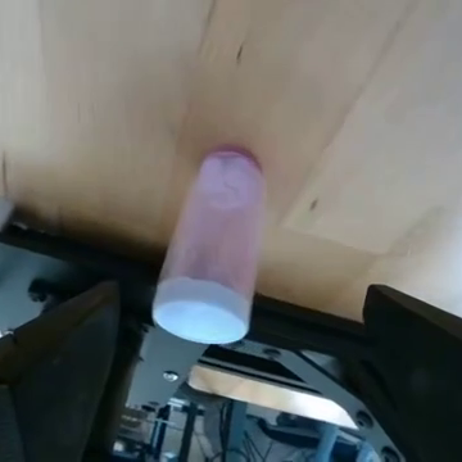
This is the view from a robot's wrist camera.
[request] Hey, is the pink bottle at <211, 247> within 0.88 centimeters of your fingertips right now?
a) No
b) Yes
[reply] a) No
